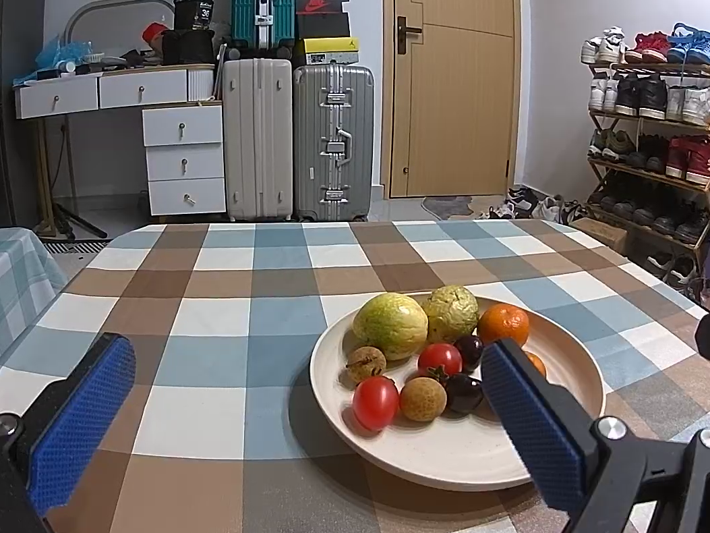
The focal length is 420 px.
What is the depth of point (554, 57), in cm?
231.1
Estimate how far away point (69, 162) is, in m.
2.227
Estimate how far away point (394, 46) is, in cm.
247.2
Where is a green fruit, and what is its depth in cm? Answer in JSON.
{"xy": [390, 322], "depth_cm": 31.4}
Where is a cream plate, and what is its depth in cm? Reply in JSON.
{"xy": [469, 453], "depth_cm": 22.2}
